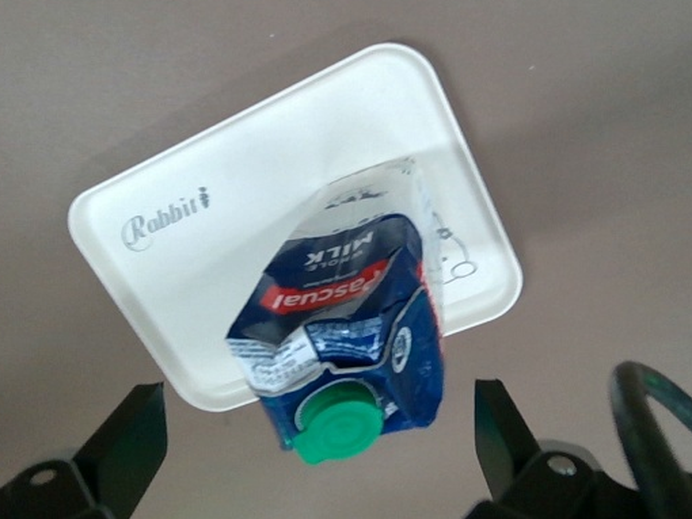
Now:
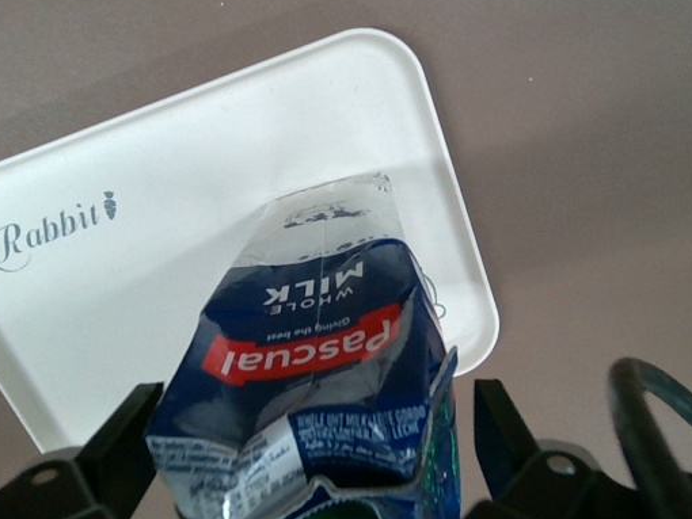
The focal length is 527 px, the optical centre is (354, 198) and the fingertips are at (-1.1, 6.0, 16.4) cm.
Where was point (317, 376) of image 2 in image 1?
[330, 306]
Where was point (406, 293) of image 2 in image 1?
[392, 252]
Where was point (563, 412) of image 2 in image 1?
[586, 350]
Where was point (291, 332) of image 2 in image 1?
[319, 281]
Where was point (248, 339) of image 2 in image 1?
[292, 287]
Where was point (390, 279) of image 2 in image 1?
[385, 243]
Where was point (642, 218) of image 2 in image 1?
[650, 179]
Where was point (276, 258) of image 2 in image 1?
[317, 231]
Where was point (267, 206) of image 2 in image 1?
[320, 190]
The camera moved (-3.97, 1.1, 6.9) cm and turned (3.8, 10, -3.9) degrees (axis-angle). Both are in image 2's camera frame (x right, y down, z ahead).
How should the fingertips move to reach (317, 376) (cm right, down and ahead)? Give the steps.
Match in image 1: (330, 306)
Lens distortion: small
Corrected for the turn = (330, 306) rotated by (-3.8, -10, 3.9) degrees = (226, 341)
Disparity in x = 226 - 317 = -91 px
Pixels from centre = 226 - 354 = -128 px
Depth = (focal length · move right - pixels from centre · move ahead) / disparity = (527 · (-3.97) - (-128) · 6.9) / (-91) = (-2092.19 - (-883.2)) / (-91) = -1208.99 / (-91) = 13.3 cm
Right of the camera = (x - centre x) · depth / focal length = (317 - 354) · 13.3 / 527 = -0.9 cm
Down from the camera = (y - centre y) · depth / focal length = (376 - 198) · 13.3 / 527 = 4.5 cm
Offset = (right, down, depth) - fingertips = (-0.9, 4.5, 13.3) - (-1.1, 6.0, 16.4) = (0.2, -1.5, -3.1) cm
Would closing now pinch that exact spot? no
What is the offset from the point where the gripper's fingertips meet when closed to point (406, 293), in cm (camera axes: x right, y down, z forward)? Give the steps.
Match in image 1: (392, 252)
Lens distortion: small
Corrected for the turn = (392, 252) rotated by (-3.8, -10, 3.9) degrees = (295, 287)
Disparity in x = 295 - 406 = -111 px
Pixels from centre = 295 - 354 = -59 px
Depth = (focal length · move right - pixels from centre · move ahead) / disparity = (527 · (-3.97) - (-59) · 6.9) / (-111) = (-2092.19 - (-407.1)) / (-111) = -1685.09 / (-111) = 15.2 cm
Right of the camera = (x - centre x) · depth / focal length = (406 - 354) · 15.2 / 527 = 1.5 cm
Down from the camera = (y - centre y) · depth / focal length = (293 - 198) · 15.2 / 527 = 2.7 cm
Offset = (right, down, depth) - fingertips = (1.5, 2.7, 15.2) - (-1.1, 6.0, 16.4) = (2.6, -3.3, -1.2) cm
Would closing now pinch that exact spot? no
